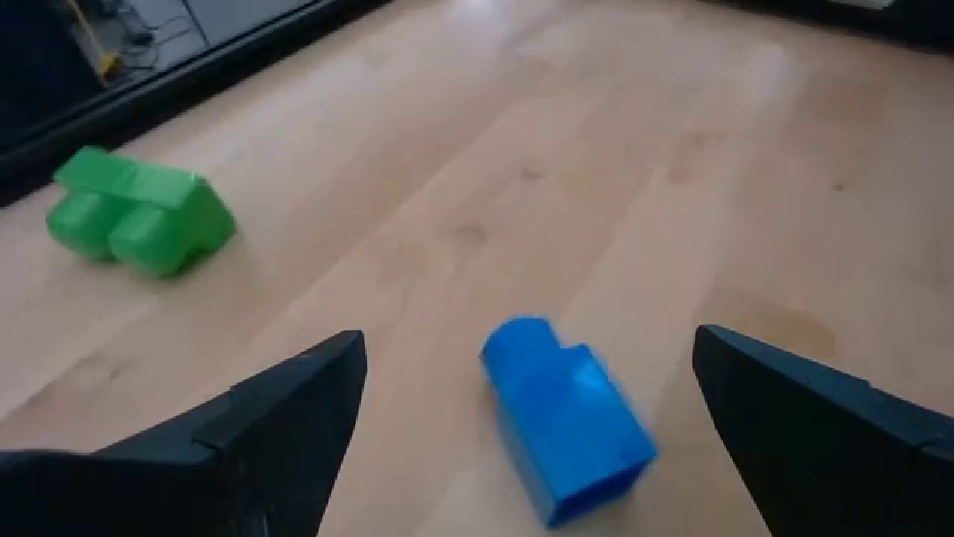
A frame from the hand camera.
<question>Estimate the left/right move needed to align the gripper with the small blue single-stud block near [582, 448]. I need it in millimetres.</question>
<answer>17 mm right.</answer>
<question>Up or down relative to the camera picture to get the arm pointing at the small blue single-stud block near [582, 448]?</question>
<answer>Down.</answer>
<question>Along the tool's pointing axis, how far past the tip is the small blue single-stud block near [582, 448] in millimetres?</question>
<answer>10 mm.</answer>
